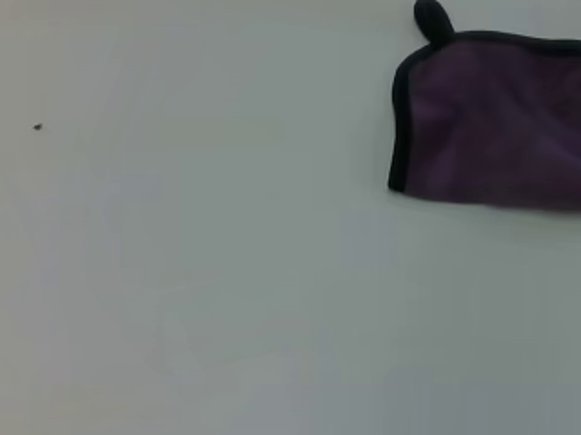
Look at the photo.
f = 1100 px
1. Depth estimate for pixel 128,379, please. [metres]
0.519
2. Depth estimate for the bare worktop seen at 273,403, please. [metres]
0.510
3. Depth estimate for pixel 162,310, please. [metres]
0.539
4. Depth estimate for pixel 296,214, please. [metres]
0.569
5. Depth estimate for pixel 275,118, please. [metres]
0.604
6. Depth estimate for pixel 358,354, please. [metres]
0.524
